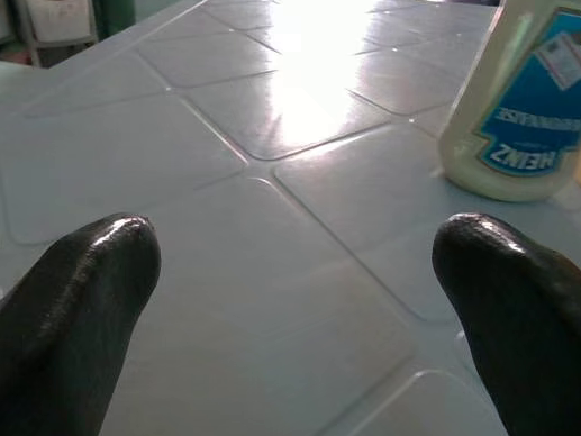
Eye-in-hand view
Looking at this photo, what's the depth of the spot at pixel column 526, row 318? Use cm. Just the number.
7.3
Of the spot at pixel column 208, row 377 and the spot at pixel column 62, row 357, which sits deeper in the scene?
spot at pixel column 208, row 377
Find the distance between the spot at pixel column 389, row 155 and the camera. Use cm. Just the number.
24.0
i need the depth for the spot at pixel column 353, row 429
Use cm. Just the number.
11.6
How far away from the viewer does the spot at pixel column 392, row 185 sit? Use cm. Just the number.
21.4
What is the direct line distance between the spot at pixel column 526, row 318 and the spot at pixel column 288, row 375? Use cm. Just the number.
7.1
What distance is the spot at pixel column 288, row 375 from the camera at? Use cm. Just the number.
12.6
